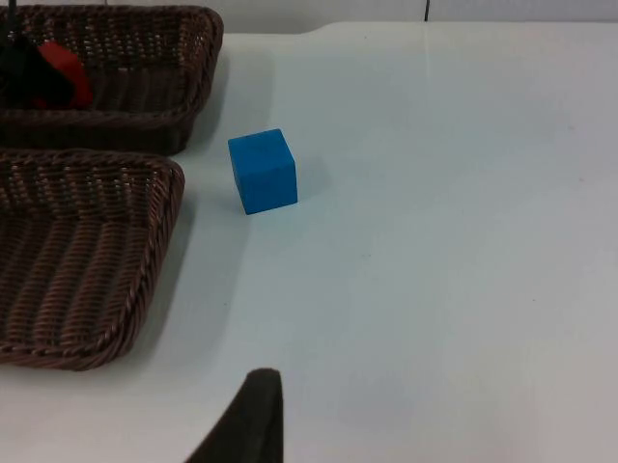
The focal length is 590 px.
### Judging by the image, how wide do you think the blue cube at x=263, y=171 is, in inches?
About 2.0in

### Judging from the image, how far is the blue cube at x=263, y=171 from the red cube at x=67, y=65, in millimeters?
About 232mm

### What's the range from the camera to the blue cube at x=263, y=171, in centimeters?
About 49.1cm

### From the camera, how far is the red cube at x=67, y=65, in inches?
About 22.2in

